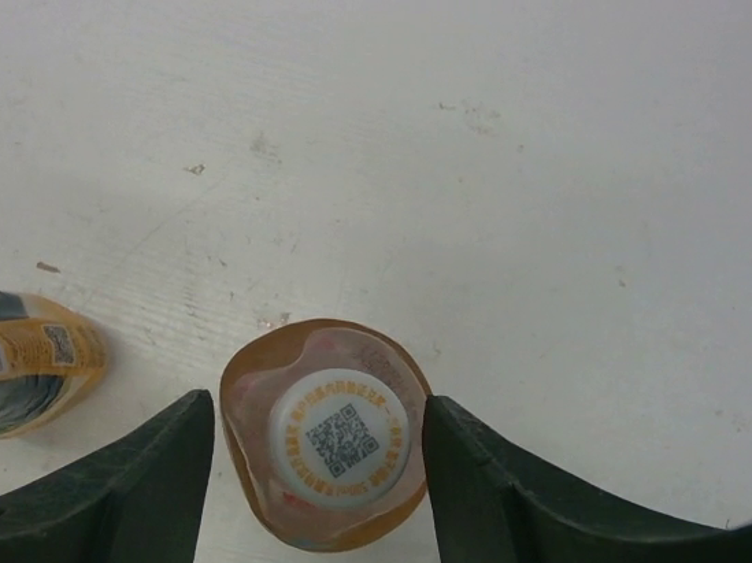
Estimate the camera's range to the orange bottle. Report lengths in inches.
5.0 in

Before I do anything, I need to know how wide the printed code at (343, 439) is. Report lengths in inches.
0.4 in

What's the 3D distance the orange bottle at (322, 384) to the printed code at (343, 439)? Report lengths in inches.
0.5 in

Give me the depth of the printed code at (343, 439). Report lengths in inches.
4.8 in

